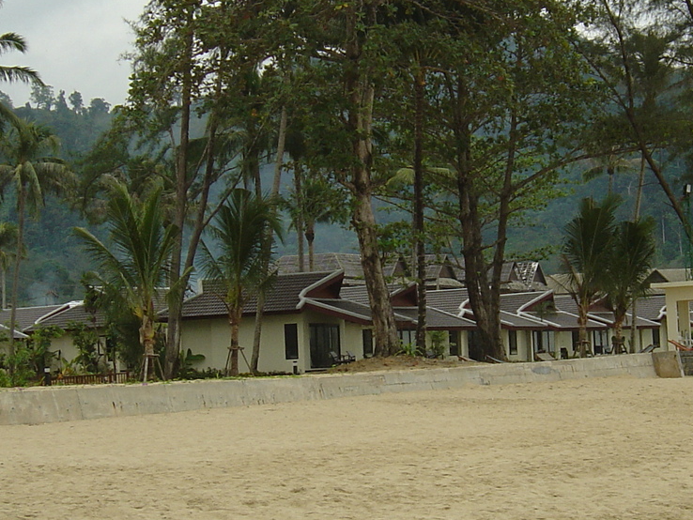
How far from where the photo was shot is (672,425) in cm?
1116

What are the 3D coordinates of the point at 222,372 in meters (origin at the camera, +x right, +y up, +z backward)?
(-3.31, -3.00, -29.74)

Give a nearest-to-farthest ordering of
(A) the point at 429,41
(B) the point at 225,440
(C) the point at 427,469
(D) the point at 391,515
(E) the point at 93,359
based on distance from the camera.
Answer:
(D) the point at 391,515 < (C) the point at 427,469 < (B) the point at 225,440 < (A) the point at 429,41 < (E) the point at 93,359

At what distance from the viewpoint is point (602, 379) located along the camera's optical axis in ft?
63.0

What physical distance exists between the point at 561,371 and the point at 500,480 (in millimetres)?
11322

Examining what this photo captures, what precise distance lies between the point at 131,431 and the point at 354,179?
949 centimetres

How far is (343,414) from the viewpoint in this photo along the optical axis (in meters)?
13.3

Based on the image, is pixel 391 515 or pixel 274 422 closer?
pixel 391 515

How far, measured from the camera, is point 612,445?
9842mm

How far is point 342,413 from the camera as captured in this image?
44.1 ft

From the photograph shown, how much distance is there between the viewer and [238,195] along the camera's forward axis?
24.6 meters

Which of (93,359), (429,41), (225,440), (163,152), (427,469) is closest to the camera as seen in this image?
(427,469)

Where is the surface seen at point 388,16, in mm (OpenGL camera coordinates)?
(846, 4880, -21952)

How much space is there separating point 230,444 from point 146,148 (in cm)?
5080

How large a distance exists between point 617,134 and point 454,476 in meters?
19.4

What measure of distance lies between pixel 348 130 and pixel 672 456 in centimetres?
1211

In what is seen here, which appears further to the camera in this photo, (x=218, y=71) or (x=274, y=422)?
(x=218, y=71)

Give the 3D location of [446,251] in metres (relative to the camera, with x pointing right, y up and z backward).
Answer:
(3.45, 0.31, -37.60)

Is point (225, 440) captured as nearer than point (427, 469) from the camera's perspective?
No

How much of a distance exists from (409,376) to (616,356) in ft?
17.7

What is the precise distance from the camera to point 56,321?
43157 millimetres

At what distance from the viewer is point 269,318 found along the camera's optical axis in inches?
1287

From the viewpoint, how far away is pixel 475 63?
20.1 meters
